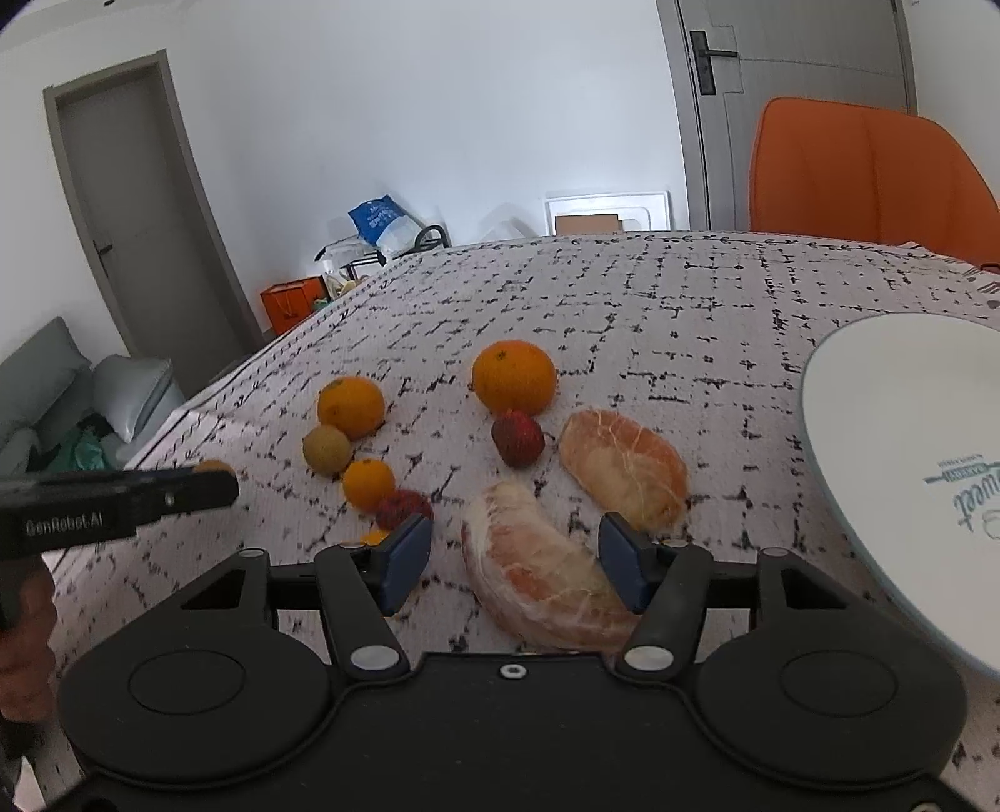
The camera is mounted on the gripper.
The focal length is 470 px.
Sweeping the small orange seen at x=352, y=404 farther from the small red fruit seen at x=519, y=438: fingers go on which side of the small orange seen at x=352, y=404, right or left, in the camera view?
Right

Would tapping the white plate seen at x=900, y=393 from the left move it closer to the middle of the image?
No

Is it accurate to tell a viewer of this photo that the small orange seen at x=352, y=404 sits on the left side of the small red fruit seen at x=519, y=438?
Yes

